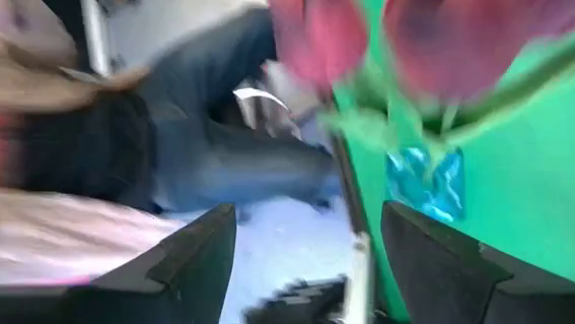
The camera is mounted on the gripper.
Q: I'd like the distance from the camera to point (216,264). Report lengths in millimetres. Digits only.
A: 78
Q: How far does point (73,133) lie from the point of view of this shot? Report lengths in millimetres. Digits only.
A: 698
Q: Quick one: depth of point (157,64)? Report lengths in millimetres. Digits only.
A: 819
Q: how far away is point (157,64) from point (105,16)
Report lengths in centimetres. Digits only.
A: 183.3
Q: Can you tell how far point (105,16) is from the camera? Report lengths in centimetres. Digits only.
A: 221.1
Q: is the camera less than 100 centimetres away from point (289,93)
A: no
